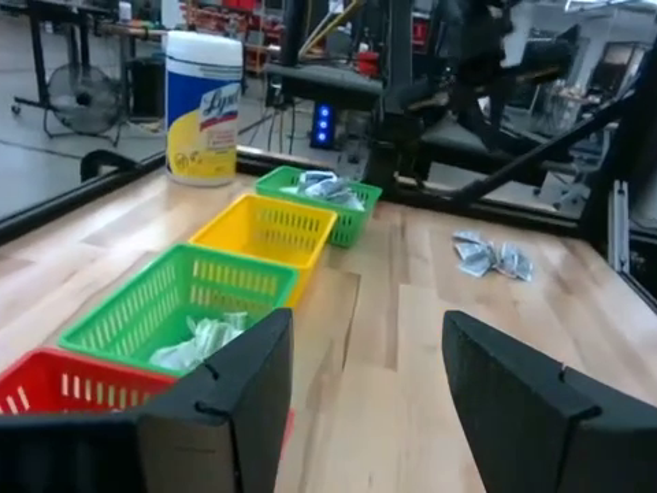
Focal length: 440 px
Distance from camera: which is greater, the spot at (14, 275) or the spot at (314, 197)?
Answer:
The spot at (314, 197) is the farther one.
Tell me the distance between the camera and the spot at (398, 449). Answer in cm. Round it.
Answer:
I'd estimate 32 cm.
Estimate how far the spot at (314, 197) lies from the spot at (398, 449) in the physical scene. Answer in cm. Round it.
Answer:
Looks like 36 cm.
